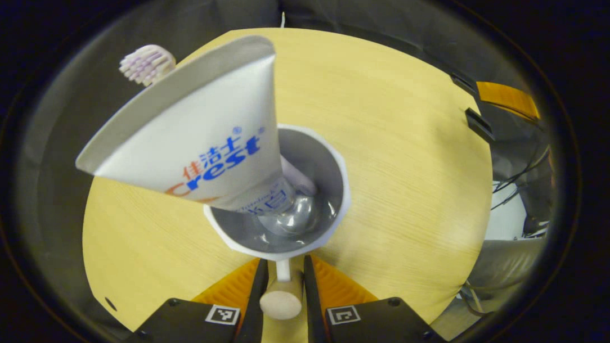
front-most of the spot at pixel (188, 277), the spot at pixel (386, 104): spot at pixel (188, 277)
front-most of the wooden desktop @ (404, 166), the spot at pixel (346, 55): wooden desktop @ (404, 166)
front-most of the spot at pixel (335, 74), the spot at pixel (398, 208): spot at pixel (398, 208)
